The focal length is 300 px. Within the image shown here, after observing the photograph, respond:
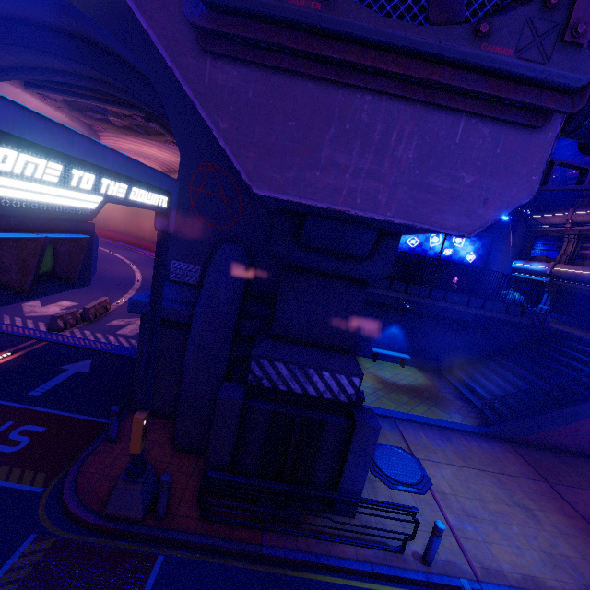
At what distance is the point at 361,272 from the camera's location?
7082 mm

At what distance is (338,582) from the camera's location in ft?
20.6

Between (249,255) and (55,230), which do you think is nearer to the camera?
(55,230)

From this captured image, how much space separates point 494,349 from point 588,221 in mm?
14866

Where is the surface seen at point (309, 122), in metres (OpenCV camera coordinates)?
(0.19, -2.29, 3.91)

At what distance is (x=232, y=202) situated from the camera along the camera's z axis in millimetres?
8953

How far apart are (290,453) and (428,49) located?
24.9 feet

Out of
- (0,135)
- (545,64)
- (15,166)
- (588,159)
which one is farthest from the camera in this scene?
(588,159)

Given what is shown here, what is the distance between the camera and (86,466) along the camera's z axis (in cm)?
748

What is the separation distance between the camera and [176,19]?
368 cm

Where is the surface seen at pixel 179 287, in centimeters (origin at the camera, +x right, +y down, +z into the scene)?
(-367, -25, 937)

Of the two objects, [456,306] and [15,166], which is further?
[456,306]

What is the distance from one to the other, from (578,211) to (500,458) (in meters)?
23.9

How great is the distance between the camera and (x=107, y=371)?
12.1 m

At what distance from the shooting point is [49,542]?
19.4 feet

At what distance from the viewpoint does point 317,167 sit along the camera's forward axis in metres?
4.01

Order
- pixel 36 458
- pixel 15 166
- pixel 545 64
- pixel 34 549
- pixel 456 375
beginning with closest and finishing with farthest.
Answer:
pixel 15 166, pixel 545 64, pixel 34 549, pixel 36 458, pixel 456 375

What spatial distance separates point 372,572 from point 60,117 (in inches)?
1015

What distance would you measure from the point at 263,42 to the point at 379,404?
13542 millimetres

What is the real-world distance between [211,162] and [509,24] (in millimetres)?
7546

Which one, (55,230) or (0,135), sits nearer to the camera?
(0,135)

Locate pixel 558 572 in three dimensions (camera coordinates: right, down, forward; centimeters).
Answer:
(651, 688, 730)

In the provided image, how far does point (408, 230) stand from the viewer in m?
5.30
